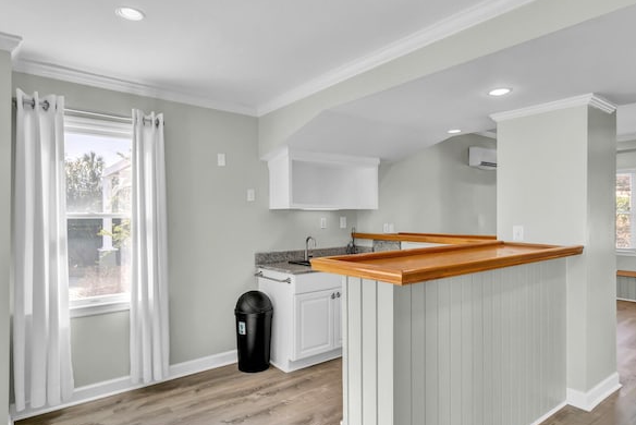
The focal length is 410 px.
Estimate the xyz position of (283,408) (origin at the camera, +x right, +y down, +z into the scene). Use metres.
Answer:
(-0.24, 1.39, 2.90)

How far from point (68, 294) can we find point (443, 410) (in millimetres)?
2622

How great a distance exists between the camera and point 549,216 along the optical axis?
302 cm

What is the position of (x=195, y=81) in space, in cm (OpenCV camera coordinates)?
(-98, -105, 331)

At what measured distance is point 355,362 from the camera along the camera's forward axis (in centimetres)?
192

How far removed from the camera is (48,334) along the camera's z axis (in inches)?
113

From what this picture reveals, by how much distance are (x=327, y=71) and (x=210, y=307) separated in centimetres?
231

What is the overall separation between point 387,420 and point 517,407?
3.75ft

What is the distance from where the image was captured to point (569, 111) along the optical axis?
2915 millimetres

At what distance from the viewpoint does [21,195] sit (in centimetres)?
275

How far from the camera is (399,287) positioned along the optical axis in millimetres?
1768

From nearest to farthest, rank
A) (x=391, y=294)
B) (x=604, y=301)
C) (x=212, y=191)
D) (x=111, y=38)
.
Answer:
(x=391, y=294), (x=111, y=38), (x=604, y=301), (x=212, y=191)

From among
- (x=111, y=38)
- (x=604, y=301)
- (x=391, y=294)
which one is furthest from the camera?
(x=604, y=301)

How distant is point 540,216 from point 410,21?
1767 millimetres

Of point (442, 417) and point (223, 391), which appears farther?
point (223, 391)

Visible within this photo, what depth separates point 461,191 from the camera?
18.8 feet

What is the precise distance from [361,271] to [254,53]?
1.77 m

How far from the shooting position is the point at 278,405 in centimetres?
294

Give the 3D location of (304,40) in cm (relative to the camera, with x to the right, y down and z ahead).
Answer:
(-8, -107, 257)

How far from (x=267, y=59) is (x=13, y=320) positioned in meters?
2.46

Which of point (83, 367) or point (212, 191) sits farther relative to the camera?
point (212, 191)

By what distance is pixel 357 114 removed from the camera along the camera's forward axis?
133 inches

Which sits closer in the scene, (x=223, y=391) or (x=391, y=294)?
(x=391, y=294)
